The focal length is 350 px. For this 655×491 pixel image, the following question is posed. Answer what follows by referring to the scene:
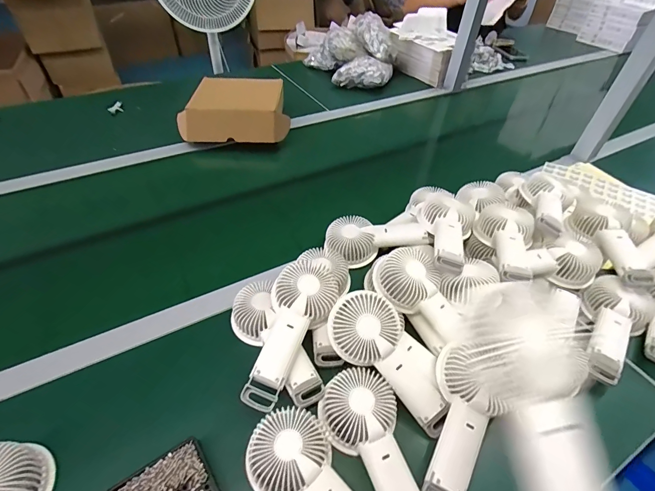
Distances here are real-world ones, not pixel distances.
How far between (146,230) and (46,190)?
240 mm

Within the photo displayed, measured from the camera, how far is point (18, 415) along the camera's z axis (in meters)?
0.401

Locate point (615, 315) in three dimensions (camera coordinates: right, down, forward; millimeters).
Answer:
(396, 97, 488)

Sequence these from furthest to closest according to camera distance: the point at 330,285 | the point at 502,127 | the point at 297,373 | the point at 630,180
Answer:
1. the point at 502,127
2. the point at 630,180
3. the point at 330,285
4. the point at 297,373

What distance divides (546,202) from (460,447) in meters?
0.420

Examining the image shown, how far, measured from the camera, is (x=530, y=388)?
0.234 meters

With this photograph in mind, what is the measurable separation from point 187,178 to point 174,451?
2.047 feet

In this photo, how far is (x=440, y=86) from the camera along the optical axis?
3.524ft

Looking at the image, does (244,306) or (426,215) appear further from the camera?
(426,215)

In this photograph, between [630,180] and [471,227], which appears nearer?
[471,227]

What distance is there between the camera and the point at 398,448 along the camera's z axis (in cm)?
36.7

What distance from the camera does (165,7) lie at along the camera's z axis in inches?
46.68

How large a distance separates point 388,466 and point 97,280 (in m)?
0.590

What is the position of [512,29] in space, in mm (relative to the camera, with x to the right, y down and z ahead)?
(858, -1005, 1647)

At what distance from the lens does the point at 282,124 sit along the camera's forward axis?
816 mm

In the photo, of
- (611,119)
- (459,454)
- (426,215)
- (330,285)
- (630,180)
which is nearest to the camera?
(459,454)

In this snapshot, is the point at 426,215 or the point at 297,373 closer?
the point at 297,373

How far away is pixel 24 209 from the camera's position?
0.692 m

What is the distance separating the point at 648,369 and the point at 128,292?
863 millimetres

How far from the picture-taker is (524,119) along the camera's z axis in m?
1.846

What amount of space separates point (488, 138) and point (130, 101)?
5.946 ft

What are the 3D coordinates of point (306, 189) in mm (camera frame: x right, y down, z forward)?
(-48, -128, 803)

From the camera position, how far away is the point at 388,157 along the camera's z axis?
3.545ft
